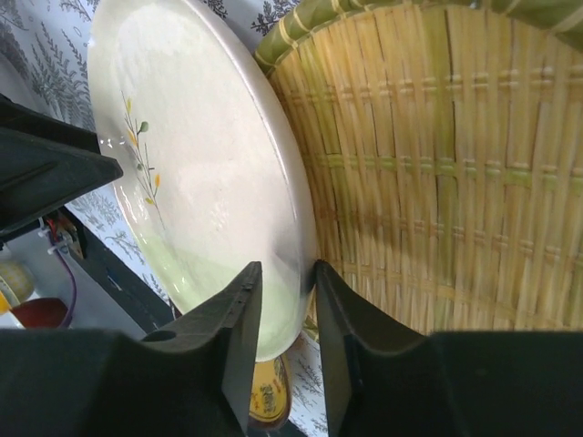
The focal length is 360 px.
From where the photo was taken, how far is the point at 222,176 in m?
0.185

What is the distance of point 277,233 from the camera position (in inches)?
6.61

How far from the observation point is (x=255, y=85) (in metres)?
0.128

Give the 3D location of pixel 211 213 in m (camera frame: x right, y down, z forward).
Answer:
(-0.047, -0.005, 0.209)

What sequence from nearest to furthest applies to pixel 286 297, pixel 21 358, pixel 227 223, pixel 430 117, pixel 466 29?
1. pixel 21 358
2. pixel 466 29
3. pixel 430 117
4. pixel 286 297
5. pixel 227 223

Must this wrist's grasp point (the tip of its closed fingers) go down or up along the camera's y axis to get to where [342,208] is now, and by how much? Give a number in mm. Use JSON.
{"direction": "up", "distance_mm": 26}

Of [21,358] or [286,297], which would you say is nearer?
[21,358]

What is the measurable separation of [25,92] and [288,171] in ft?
1.122

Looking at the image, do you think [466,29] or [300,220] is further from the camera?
[300,220]

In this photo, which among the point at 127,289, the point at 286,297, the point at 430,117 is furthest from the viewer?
the point at 127,289

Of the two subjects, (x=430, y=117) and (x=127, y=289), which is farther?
(x=127, y=289)

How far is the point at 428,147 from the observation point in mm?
125

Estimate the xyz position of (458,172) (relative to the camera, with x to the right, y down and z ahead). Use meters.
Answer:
(0.057, -0.017, 0.123)

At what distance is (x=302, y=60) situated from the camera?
131 millimetres

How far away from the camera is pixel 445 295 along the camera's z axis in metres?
0.149

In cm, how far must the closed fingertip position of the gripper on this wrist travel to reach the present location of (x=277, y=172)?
4.1

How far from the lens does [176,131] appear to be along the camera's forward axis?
0.653ft

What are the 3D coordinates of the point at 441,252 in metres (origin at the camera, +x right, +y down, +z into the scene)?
(0.060, 0.012, 0.143)

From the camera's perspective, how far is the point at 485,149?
113 mm

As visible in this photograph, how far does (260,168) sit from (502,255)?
0.102 meters

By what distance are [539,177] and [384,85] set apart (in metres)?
0.056

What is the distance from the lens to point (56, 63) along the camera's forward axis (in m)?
0.280

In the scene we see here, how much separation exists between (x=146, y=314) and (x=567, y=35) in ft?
1.485

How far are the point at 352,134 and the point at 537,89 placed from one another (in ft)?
0.202

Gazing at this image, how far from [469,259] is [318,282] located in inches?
2.38

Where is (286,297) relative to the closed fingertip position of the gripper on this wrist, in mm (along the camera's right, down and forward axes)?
(-1, 19, 32)

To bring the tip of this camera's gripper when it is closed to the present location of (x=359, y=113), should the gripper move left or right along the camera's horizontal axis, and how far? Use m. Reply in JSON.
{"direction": "right", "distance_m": 0.027}
